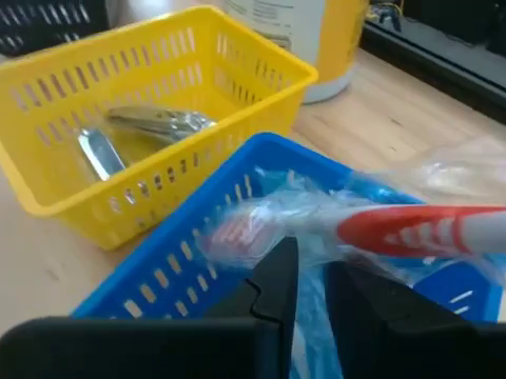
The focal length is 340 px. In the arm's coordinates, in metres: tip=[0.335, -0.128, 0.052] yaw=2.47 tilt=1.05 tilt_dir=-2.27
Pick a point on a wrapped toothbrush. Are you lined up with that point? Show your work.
Wrapped toothbrush: at (445, 227)
Where the gripper would land if lowered vertically: (317, 249)
Error right in the image ~ 0.021 m
Error up in the image ~ -0.017 m (as if seen from straight overhead; perspective puts the point's pixel above the landing spot)
Image right, in the arm's axes = (cos(yaw), sin(yaw)) = (cos(2.47), sin(2.47)) = (-0.783, 0.622)
Image up, in the arm's axes = (-sin(yaw), cos(yaw)) = (-0.622, -0.783)
Move = error right * image right + error up * image up = 0.021 * (-0.783, 0.622) + (-0.017) * (-0.622, -0.783) = (-0.006, 0.026) m
Target = tip + move = (0.335, -0.128) + (-0.006, 0.026) = (0.329, -0.102) m
Distance to move = sqrt((-0.006)**2 + 0.026**2) = 0.027 m
Lined up (within 0.02 m)? 0.027 >= 0.02, so no
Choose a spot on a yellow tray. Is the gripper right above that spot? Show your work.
Yellow tray: at (44, 100)
Where the gripper would land if lowered vertically: (317, 249)
Error right in the image ~ -0.148 m
Error up in the image ~ 0.111 m
Image right, in the arm's axes = (cos(yaw), sin(yaw)) = (cos(2.47), sin(2.47)) = (-0.783, 0.622)
Image up, in the arm's axes = (-sin(yaw), cos(yaw)) = (-0.622, -0.783)
Move = error right * image right + error up * image up = -0.148 * (-0.783, 0.622) + 0.111 * (-0.622, -0.783) = (0.047, -0.179) m
Target = tip + move = (0.335, -0.128) + (0.047, -0.179) = (0.382, -0.307) m
Distance to move = sqrt(0.047**2 + (-0.179)**2) = 0.185 m
Lined up (within 0.02 m)? 0.185 >= 0.02, so no
